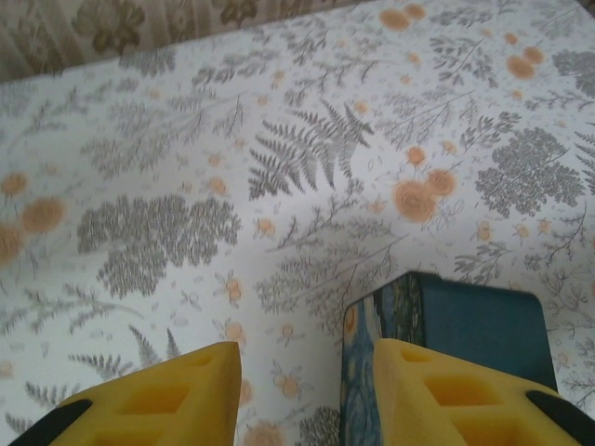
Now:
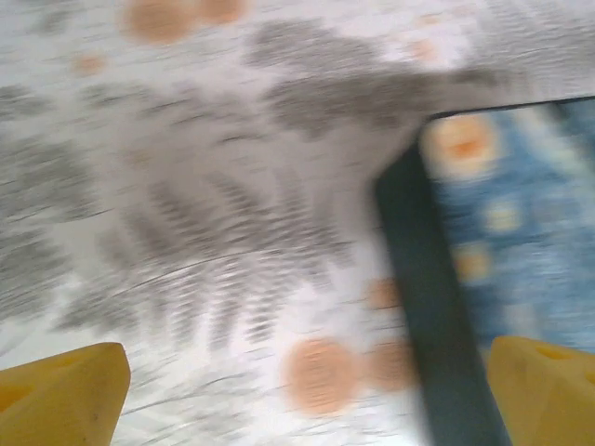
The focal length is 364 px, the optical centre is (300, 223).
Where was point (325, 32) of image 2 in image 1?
[135, 203]
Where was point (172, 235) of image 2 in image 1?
hidden
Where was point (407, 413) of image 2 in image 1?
out of view
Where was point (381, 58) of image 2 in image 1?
[185, 205]
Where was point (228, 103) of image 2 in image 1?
[70, 293]
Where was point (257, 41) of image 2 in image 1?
[81, 232]
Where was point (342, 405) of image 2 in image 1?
out of view
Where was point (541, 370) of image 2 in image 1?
on the gripper
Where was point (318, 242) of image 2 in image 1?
hidden
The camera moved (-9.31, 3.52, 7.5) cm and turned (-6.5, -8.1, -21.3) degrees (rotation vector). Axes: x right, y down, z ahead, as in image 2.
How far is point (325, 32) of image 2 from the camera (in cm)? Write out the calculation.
In image 1: (135, 203)
Lens distortion: small
Corrected for the turn = (135, 203) rotated by (6.5, 8.1, 21.3) degrees = (215, 116)
Shift in x = 215 - 325 = -110 px
Pixels from centre = 215 - 300 = -85 px
Depth = (focal length · move right - pixels from centre · move ahead) / shift = (364 · (-9.31) - (-85) · 7.5) / (-110) = (-3388.84 - (-637.5)) / (-110) = -2751.34 / (-110) = 25.0 cm
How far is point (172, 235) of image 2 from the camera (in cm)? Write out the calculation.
In image 1: hidden, so can't triangulate
Estimated depth ≈ 20.1 cm
